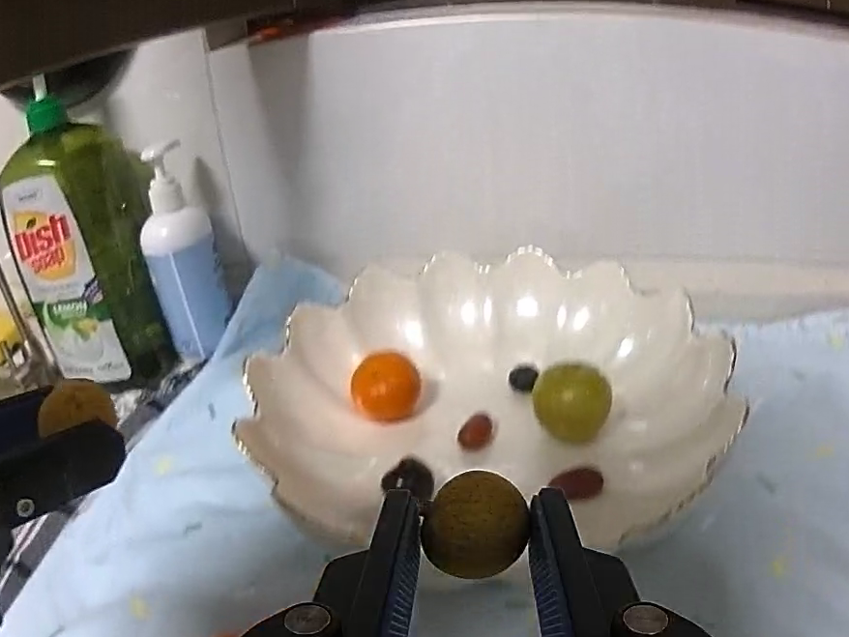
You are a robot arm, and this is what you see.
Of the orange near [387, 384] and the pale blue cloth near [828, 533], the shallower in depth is the pale blue cloth.
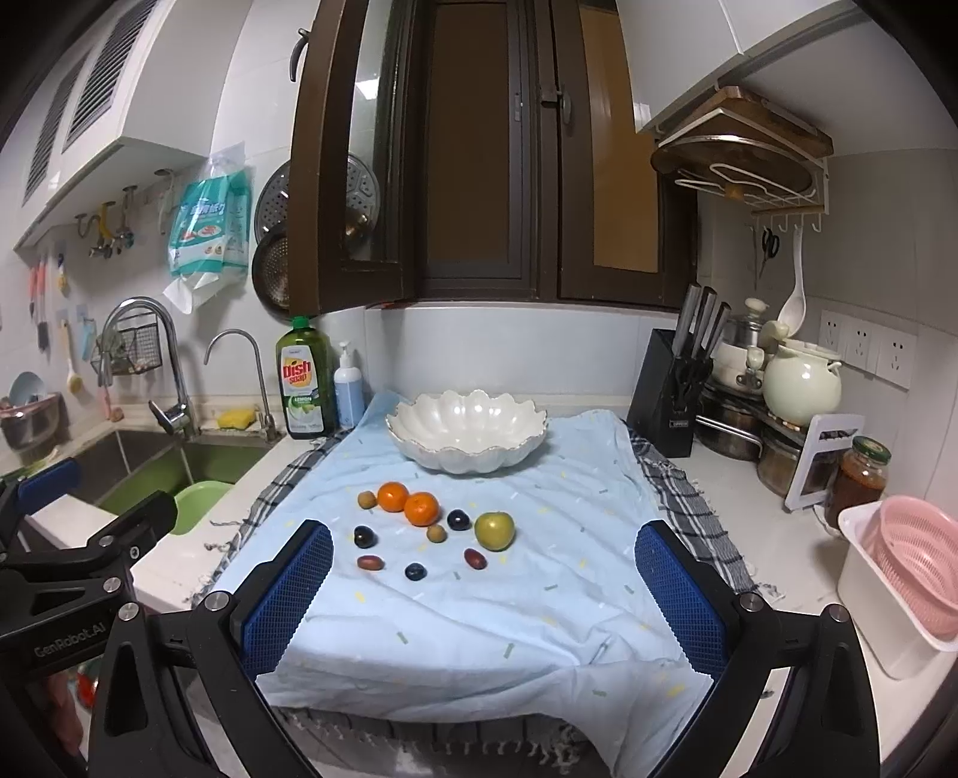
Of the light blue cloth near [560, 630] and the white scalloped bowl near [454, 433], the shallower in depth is the light blue cloth.
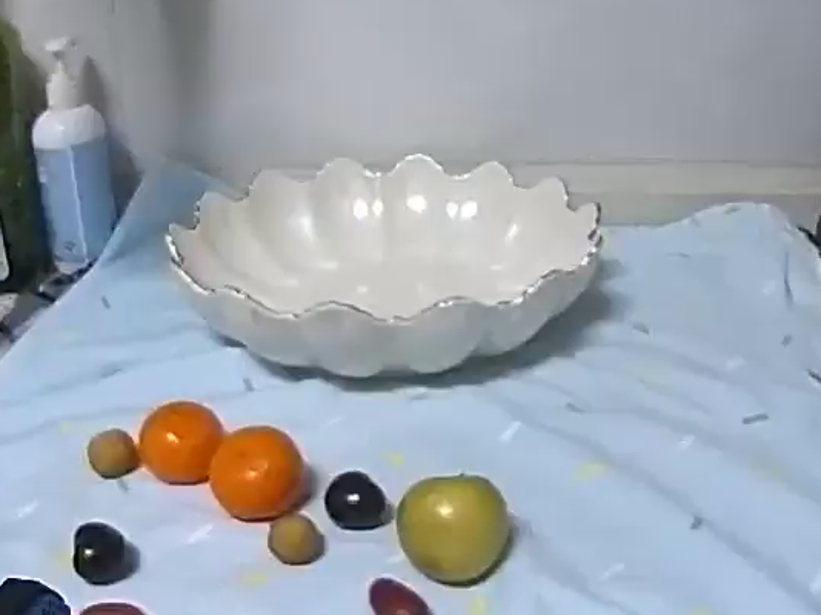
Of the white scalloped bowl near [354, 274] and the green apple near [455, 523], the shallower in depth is the green apple.
